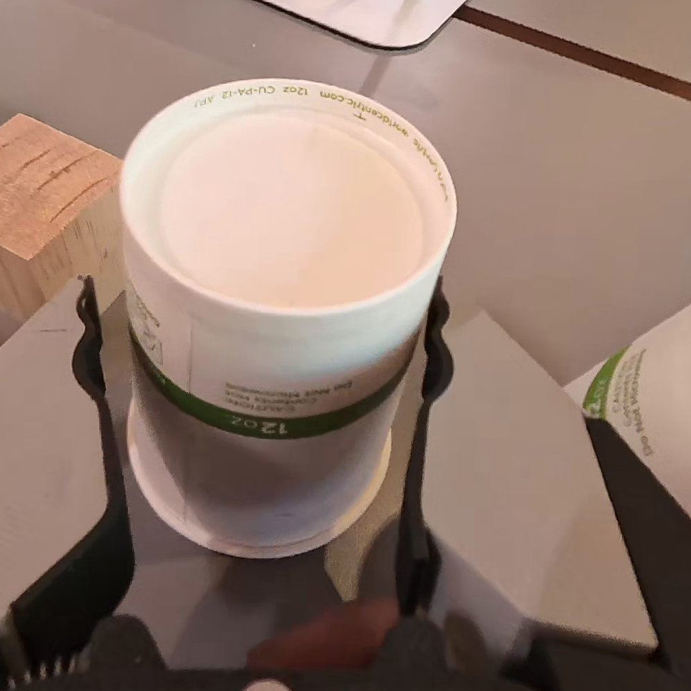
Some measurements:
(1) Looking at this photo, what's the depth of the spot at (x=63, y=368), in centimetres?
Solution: I'd estimate 9.2 centimetres.
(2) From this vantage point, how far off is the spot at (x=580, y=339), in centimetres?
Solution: It's roughly 23.9 centimetres from the lens.
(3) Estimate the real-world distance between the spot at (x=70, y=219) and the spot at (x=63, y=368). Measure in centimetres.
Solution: Estimated: 9.0 centimetres.
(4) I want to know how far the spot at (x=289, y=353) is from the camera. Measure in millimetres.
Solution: Somewhere near 98 millimetres.
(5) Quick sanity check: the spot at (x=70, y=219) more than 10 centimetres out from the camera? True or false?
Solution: True.
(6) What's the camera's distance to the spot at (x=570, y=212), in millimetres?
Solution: About 279 millimetres from the camera.
